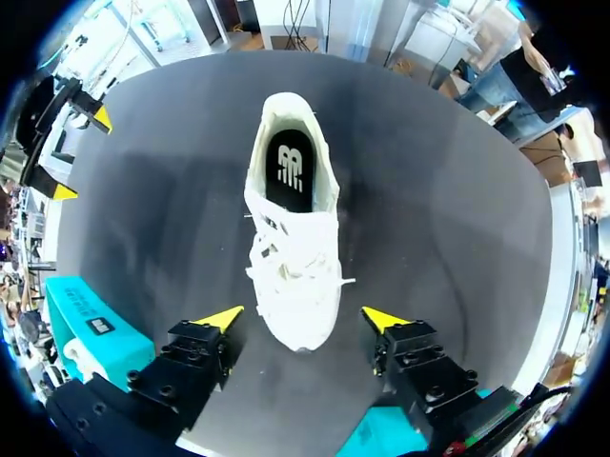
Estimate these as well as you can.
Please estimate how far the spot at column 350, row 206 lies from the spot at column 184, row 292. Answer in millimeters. 284 mm
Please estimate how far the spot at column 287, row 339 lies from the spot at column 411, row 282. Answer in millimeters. 190 mm
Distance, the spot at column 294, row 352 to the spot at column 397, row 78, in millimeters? 534 mm
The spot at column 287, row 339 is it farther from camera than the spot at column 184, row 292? no
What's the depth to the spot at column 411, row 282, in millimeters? 259 mm
